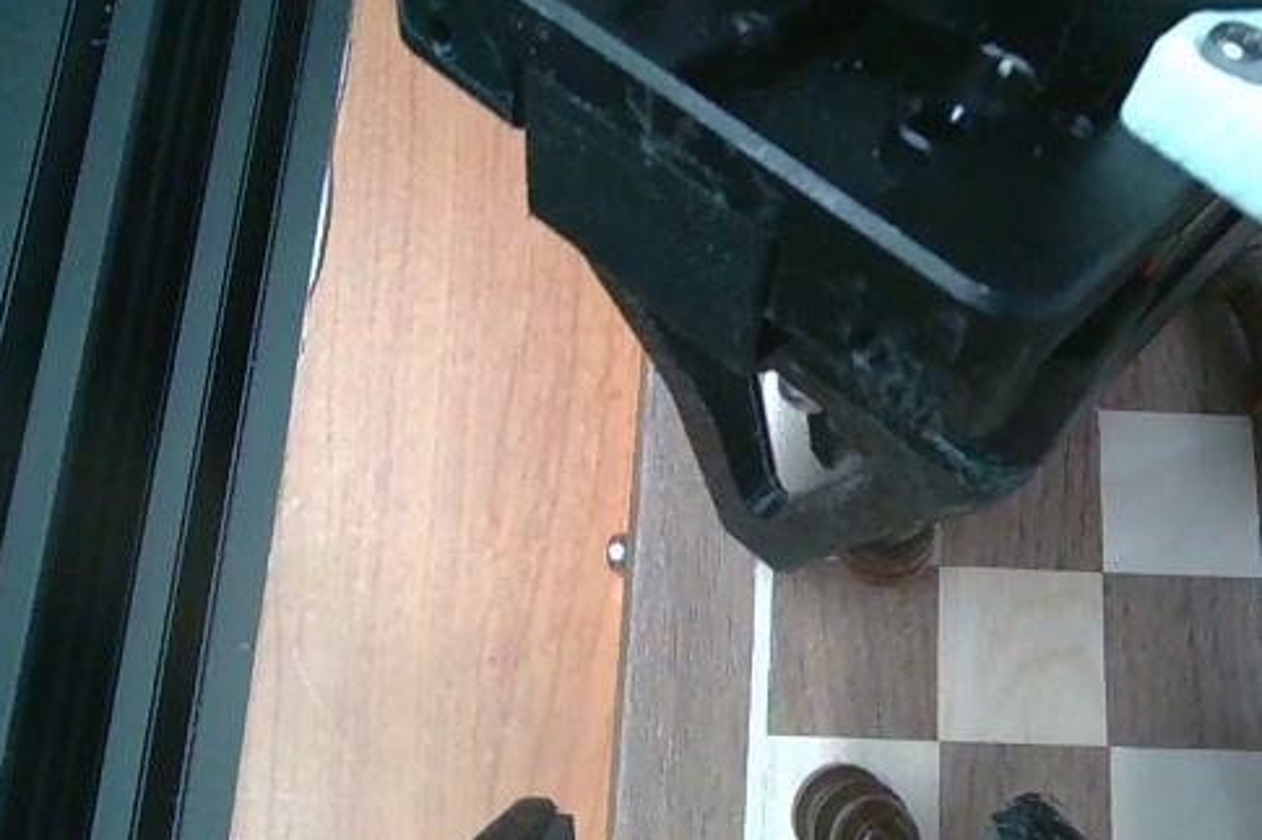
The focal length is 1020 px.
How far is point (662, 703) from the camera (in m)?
0.175
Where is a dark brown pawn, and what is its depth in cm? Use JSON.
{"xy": [857, 830], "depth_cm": 13.5}
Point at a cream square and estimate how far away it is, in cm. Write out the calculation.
Location: (1018, 661)
Opposite edges: (1021, 741), (1026, 569)
Size in the image = √((1026 − 1021)² + (741 − 569)²) = 172 px
True size ≈ 3.0 cm
Depth = focal length × true size ÷ size in the image = 1020 × 3.0 ÷ 172 = 17.8 cm
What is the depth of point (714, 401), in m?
0.141
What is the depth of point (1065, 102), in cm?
7.8
